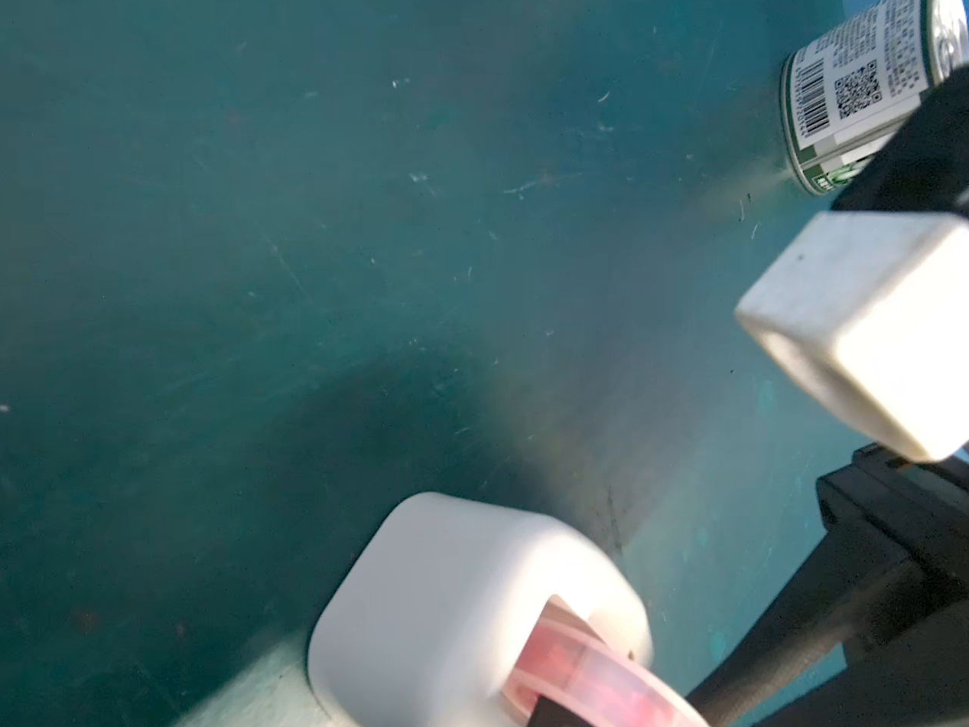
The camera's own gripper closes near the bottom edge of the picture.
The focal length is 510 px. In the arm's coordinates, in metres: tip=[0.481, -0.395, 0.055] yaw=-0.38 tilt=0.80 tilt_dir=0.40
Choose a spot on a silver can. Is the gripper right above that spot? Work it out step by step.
Silver can: pixel (873, 87)
Going straight down, the gripper lands at: (481, 714)
Gap right in the picture: about 0.220 m
Gap up in the picture: about 0.201 m
Picture right, in the arm's axes = (cos(yaw), sin(yaw)) = (cos(-0.38), sin(-0.38)) = (0.929, -0.371)
Picture up, in the arm's axes = (-sin(yaw), cos(yaw)) = (0.371, 0.929)
Move = gap right * picture right + gap up * picture up = 0.220 * (0.929, -0.371) + 0.201 * (0.371, 0.929) = (0.279, 0.105) m
Target = tip + move = (0.481, -0.395) + (0.279, 0.105) = (0.760, -0.290) m
Length of the move = sqrt(0.279^2 + 0.105^2) = 0.298 m
Lined up (within 0.02 m)? 0.298 >= 0.02, so no
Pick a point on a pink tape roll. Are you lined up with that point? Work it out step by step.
Pink tape roll: pixel (618, 709)
Going straight down, the gripper lands at: (481, 714)
Gap right in the picture: about 0.020 m
Gap up in the picture: about 0.001 m
Picture right, in the arm's axes = (cos(yaw), sin(yaw)) = (cos(-0.38), sin(-0.38)) = (0.929, -0.371)
Picture up, in the arm's axes = (-sin(yaw), cos(yaw)) = (0.371, 0.929)
Move = gap right * picture right + gap up * picture up = 0.020 * (0.929, -0.371) + 0.001 * (0.371, 0.929) = (0.019, -0.006) m
Target = tip + move = (0.481, -0.395) + (0.019, -0.006) = (0.500, -0.401) m
Length of the move = sqrt(0.019^2 + (-0.006)^2) = 0.01992 m
Lined up (within 0.02 m)? 0.01992 < 0.02, so yes
